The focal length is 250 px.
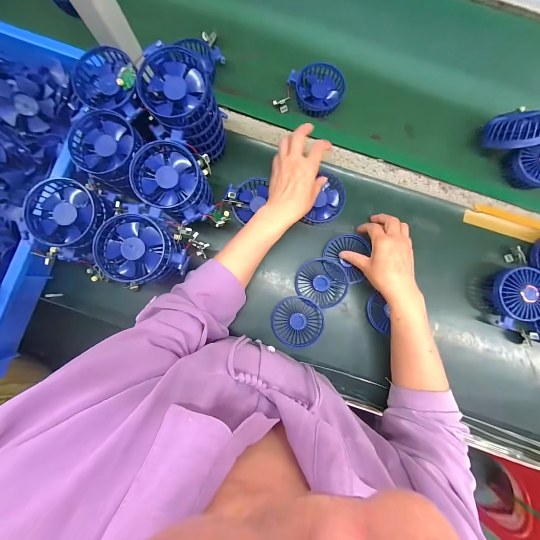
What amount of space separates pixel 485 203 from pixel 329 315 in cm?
35.0

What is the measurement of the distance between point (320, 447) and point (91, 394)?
0.178 m

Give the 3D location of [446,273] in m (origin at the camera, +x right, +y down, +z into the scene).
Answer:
(0.327, 0.006, 0.455)

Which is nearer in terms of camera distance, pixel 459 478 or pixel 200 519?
pixel 200 519

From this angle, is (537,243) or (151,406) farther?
(537,243)

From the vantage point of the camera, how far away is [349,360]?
17.21 inches

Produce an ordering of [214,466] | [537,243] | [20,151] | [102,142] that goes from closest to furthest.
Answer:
[214,466]
[102,142]
[20,151]
[537,243]

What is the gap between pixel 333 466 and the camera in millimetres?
181

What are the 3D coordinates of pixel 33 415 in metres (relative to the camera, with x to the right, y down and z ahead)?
(-0.151, 0.093, 0.157)

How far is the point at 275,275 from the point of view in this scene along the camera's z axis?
44.7 centimetres

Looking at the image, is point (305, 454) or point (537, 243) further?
point (537, 243)

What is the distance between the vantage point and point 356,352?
1.428 ft

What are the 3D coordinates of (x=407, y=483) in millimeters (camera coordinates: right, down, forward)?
(134, 208, 239)

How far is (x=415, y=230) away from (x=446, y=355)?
233mm

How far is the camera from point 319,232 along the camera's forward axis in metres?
0.457

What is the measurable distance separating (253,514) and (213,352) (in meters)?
0.143

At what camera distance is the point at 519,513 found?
0.717 meters

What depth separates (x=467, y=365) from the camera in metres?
0.432

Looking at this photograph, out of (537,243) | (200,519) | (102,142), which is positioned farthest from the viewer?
(537,243)

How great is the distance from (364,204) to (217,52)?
38.7 cm

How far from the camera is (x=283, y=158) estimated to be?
1.235 feet

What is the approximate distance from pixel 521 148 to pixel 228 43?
0.562m

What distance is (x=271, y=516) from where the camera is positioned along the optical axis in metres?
0.206
